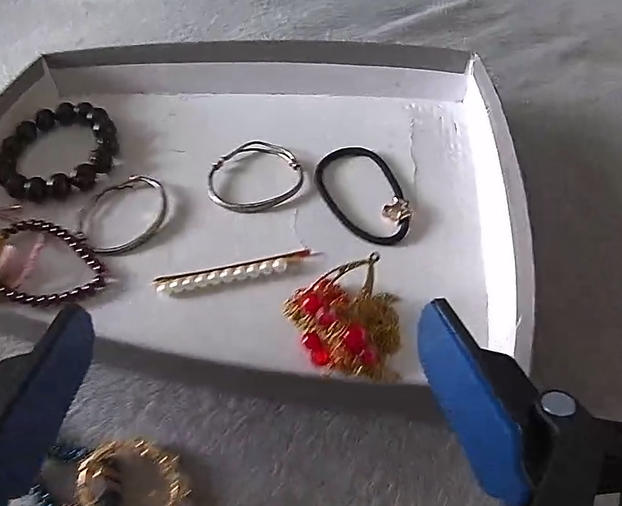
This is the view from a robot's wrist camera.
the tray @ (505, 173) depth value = 19cm
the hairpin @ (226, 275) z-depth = 20cm
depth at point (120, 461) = 15cm
